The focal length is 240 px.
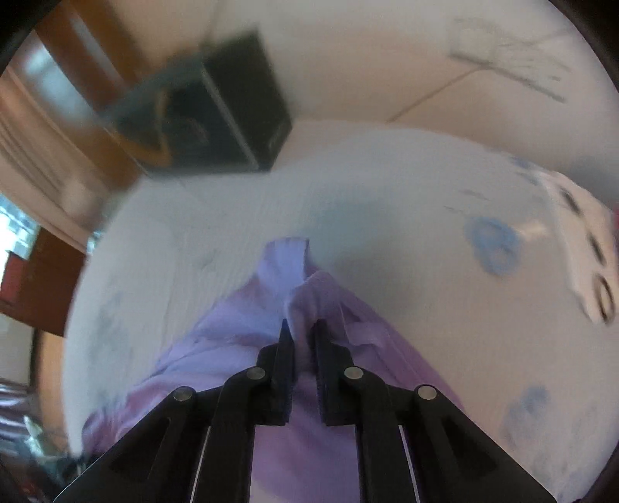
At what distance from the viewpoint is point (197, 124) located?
22.5 centimetres

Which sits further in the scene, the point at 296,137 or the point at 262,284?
the point at 296,137

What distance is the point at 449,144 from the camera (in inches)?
9.33

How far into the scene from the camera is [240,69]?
185 millimetres

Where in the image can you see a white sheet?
(580, 247)

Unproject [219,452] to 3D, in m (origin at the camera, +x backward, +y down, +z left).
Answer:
(-0.041, 0.046, 0.021)

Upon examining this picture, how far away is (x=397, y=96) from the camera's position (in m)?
0.28

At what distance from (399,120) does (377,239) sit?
0.20 m

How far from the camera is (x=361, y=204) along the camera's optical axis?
22.8 centimetres

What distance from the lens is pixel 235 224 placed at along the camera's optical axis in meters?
0.26

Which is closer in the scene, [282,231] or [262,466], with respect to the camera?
[262,466]

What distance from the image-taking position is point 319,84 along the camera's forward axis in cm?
29.3

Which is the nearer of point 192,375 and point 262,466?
point 262,466

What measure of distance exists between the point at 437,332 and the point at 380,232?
0.10 m

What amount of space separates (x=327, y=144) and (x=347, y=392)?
0.917 feet

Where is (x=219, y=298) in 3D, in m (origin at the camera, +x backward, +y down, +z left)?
(-0.222, 0.035, 0.085)

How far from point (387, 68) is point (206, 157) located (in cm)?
28.8

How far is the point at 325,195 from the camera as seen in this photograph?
24.2cm
